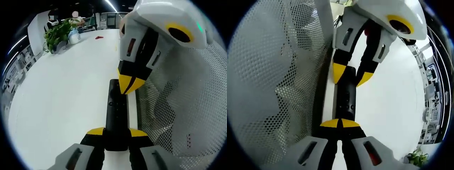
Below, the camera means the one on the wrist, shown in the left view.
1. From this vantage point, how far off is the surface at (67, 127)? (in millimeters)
123 mm.
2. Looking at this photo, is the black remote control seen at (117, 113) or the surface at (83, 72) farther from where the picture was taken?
The surface at (83, 72).
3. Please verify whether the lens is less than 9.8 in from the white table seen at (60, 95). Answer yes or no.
Yes.
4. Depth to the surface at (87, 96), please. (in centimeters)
17.3 cm.
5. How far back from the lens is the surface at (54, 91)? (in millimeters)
180 mm.
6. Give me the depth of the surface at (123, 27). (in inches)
2.9 in.
